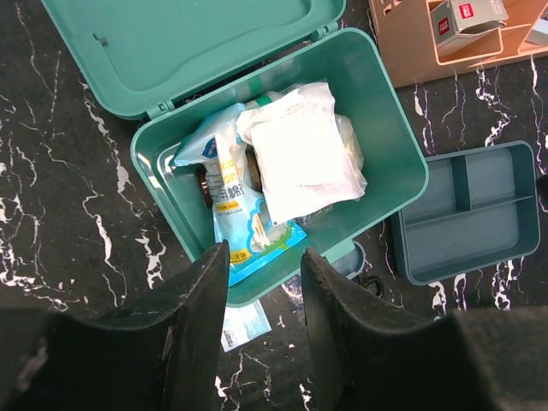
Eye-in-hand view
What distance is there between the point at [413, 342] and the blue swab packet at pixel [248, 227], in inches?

10.1 inches

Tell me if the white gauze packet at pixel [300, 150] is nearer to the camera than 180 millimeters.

no

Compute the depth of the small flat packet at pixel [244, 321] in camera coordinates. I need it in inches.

15.3 inches

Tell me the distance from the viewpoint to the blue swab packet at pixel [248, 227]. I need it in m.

0.296 meters

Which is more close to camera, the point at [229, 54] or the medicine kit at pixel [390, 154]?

the point at [229, 54]

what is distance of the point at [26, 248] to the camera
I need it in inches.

13.2 inches

